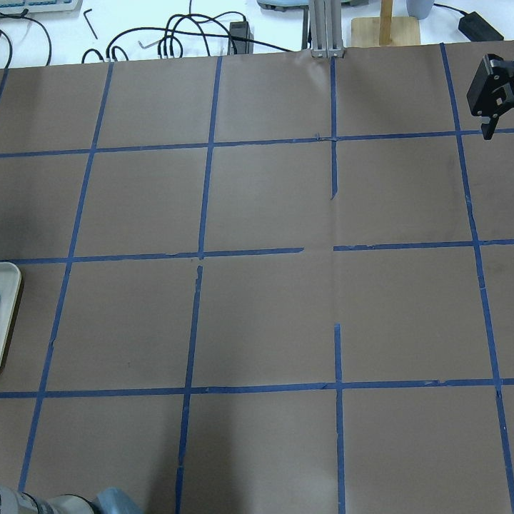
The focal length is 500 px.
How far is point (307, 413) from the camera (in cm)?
77.1
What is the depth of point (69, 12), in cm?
129.6
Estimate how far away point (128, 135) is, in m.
1.02
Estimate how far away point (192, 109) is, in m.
1.04
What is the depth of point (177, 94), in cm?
104.8
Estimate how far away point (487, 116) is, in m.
0.54
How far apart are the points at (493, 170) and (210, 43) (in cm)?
73.4
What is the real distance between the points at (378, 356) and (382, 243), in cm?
20.1
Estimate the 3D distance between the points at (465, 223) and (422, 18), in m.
0.60
